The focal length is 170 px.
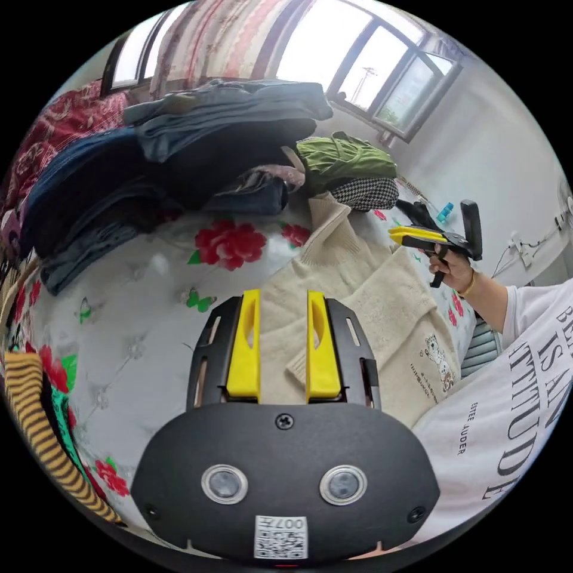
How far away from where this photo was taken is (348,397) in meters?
0.059

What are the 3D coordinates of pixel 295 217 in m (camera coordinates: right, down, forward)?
(0.018, -0.210, 0.450)

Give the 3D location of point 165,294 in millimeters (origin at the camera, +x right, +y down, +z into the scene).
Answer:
(-223, 6, 256)

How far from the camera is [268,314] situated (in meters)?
0.300

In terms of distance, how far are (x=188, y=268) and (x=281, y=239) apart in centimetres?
22.1

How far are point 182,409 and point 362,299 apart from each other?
0.397 metres

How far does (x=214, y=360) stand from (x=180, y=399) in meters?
0.222

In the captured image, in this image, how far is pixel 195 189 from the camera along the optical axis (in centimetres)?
26.1

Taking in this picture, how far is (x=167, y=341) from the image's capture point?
0.225m

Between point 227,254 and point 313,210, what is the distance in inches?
9.66

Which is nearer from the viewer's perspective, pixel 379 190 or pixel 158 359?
pixel 158 359

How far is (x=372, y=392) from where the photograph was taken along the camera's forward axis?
61 mm

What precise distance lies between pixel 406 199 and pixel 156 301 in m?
1.663

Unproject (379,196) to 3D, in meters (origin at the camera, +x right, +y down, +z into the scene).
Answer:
(0.283, -0.296, 0.431)

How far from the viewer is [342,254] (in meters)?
0.412

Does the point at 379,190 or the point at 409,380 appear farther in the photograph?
the point at 379,190

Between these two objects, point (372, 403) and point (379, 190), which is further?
point (379, 190)

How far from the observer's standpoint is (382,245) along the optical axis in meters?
0.510

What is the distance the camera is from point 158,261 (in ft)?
0.911

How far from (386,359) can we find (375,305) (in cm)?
12.2

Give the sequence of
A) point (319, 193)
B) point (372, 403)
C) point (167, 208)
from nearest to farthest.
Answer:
point (372, 403), point (167, 208), point (319, 193)

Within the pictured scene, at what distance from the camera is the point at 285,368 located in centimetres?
26.4

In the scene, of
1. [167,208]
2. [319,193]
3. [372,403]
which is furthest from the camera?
[319,193]
